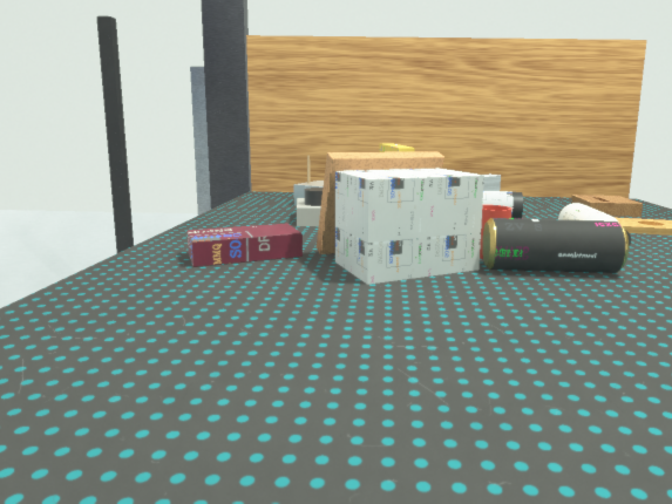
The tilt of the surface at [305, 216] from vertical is 0 degrees.
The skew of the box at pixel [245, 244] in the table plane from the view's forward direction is 70 degrees.
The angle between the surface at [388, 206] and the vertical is 0 degrees.
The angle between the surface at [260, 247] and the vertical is 0 degrees.
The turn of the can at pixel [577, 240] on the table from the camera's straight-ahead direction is 83 degrees.
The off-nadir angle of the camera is 76 degrees.
